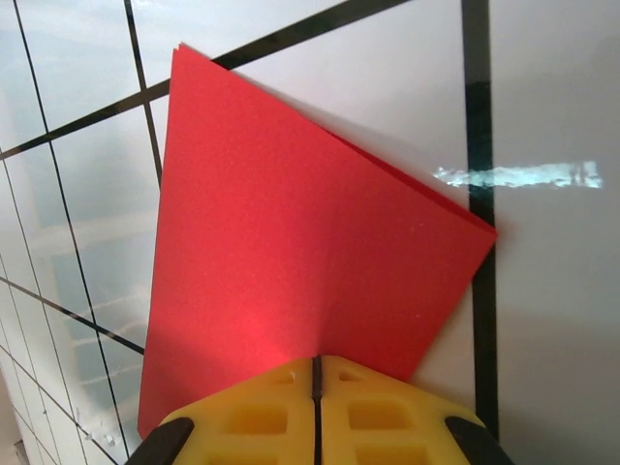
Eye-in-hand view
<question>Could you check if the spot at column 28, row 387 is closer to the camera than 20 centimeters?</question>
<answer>Nope</answer>
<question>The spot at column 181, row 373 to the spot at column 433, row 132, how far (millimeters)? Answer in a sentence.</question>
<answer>From the spot at column 181, row 373 to the spot at column 433, row 132 it is 129 millimeters.</answer>
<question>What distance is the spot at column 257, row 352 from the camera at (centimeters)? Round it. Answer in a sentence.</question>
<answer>Measured from the camera, the spot at column 257, row 352 is 11 centimeters away.</answer>
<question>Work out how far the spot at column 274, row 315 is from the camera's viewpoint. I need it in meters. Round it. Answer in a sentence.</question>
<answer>Looking through the camera, the spot at column 274, row 315 is about 0.10 meters away.</answer>
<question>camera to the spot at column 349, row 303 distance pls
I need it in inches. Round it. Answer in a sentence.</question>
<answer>From where the picture was taken, the spot at column 349, row 303 is about 3 inches away.</answer>
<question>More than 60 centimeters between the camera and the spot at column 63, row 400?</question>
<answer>Nope</answer>
